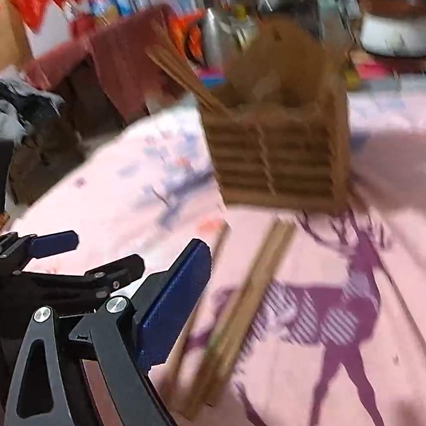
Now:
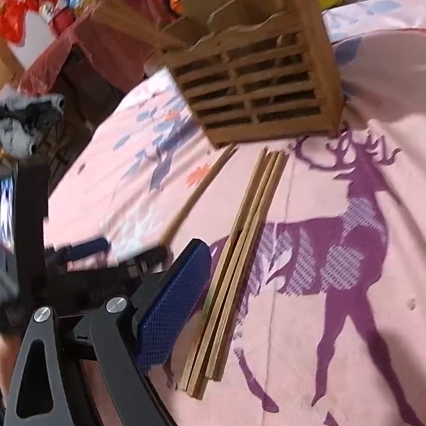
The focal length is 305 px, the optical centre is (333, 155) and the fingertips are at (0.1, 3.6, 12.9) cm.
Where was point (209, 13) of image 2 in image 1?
[250, 84]
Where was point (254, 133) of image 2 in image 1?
[265, 199]
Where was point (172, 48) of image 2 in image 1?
[212, 106]
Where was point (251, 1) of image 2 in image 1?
[289, 85]
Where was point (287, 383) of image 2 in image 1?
[284, 415]
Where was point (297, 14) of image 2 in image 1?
[331, 111]
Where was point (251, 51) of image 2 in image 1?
[283, 131]
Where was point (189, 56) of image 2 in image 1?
[228, 120]
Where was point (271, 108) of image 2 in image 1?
[288, 183]
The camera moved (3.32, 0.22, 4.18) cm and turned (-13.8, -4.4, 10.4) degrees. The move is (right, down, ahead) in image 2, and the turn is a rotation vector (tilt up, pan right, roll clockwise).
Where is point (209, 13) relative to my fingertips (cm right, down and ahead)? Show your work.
Match in image 1: (250, 84)
Lens distortion: too large to triangulate
Depth by eye ≈ 26.1 cm
Right of the camera ≈ -12.3 cm
Down from the camera ≈ -14.1 cm
From the fingertips = (right, down, depth) - fingertips = (-12.3, -14.1, 26.1) - (0.1, 3.6, 12.9) = (-12.4, -17.7, 13.2) cm
Would the fingertips close on that exact spot? no
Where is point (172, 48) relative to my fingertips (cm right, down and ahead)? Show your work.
Match in image 1: (212, 106)
Lens distortion: too large to triangulate
Depth by eye ≈ 23.4 cm
Right of the camera ≈ -14.5 cm
Down from the camera ≈ -9.6 cm
From the fingertips = (right, down, depth) - fingertips = (-14.5, -9.6, 23.4) - (0.1, 3.6, 12.9) = (-14.6, -13.2, 10.5) cm
Would the fingertips close on that exact spot? no
